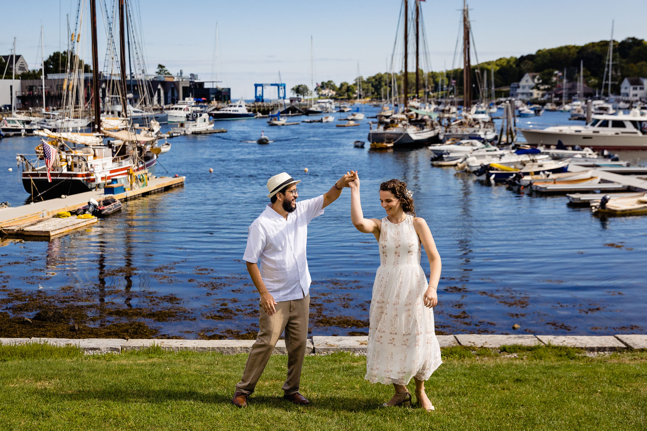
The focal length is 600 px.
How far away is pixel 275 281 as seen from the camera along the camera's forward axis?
214 inches

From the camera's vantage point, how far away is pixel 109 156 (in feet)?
103

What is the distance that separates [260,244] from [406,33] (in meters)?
62.4

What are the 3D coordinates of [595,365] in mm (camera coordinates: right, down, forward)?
(3235, 1788, 7113)

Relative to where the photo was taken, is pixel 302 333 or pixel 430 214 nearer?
pixel 302 333

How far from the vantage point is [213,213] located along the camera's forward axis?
28.1 m

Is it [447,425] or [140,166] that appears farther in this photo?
[140,166]

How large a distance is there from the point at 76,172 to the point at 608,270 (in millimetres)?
23353

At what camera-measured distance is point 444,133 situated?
205 ft

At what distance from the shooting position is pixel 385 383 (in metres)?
5.23

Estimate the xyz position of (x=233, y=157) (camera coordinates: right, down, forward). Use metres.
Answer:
(-9.24, -5.90, 61.22)

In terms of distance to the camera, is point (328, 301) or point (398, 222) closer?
point (398, 222)

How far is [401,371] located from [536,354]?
3.63m

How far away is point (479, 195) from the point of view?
1314 inches

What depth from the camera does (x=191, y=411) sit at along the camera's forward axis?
525 cm

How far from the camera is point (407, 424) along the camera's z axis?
16.4ft

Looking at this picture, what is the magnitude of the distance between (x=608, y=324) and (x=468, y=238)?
10.4 metres

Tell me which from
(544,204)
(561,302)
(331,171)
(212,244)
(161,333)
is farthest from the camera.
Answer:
(331,171)

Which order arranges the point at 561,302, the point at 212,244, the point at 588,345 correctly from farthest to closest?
the point at 212,244 → the point at 561,302 → the point at 588,345

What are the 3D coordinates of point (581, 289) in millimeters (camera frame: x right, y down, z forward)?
(6138, 1753, 14188)

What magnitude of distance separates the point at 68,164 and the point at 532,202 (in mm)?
23083

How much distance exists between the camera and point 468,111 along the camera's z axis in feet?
234

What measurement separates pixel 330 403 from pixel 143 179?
28911 mm
